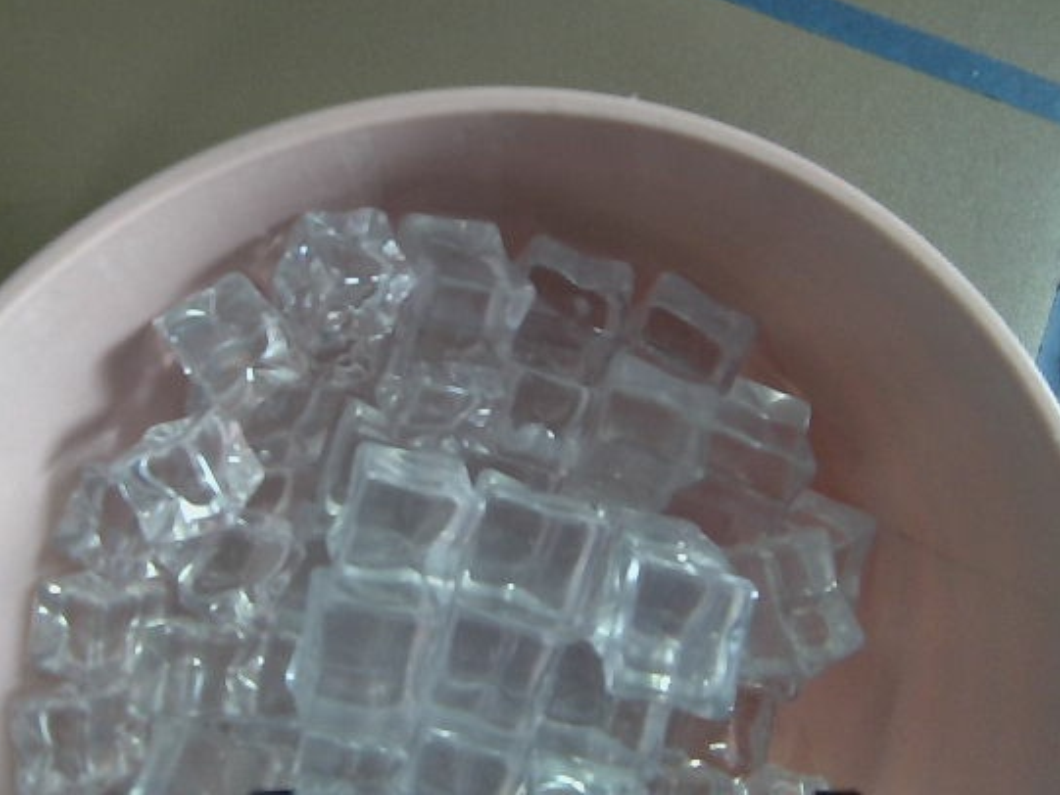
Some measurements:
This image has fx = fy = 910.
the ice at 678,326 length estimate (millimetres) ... 25
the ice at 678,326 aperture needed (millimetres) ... 17
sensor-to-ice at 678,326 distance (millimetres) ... 187
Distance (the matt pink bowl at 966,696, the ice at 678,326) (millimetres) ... 88
